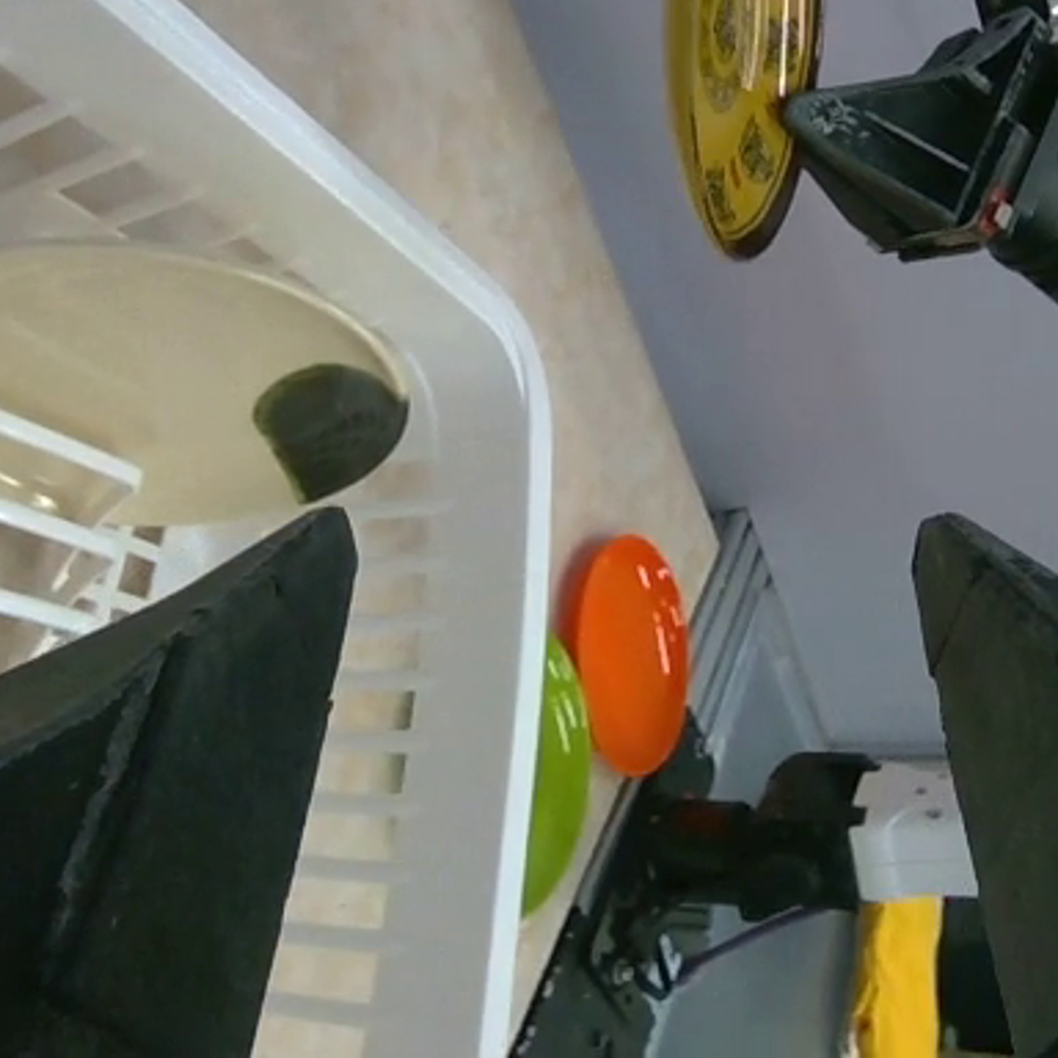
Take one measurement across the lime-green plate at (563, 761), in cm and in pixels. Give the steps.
Actual size ≈ 11.8 cm
Opposite edges: (551, 891), (573, 668)
Size in the image = √((573 - 551)² + (891 - 668)²) = 224 px
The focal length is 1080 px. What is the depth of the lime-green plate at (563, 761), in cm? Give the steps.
Distance from the camera = focal length · actual size / size in the image = 1080 · 11.8 / 224 = 56.9 cm
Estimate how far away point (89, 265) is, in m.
0.253
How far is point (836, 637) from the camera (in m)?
0.972
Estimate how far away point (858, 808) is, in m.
0.612
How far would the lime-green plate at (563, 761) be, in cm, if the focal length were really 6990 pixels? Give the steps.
Distance from the camera = focal length · actual size / size in the image = 6990 · 11.8 / 224 = 368.2 cm
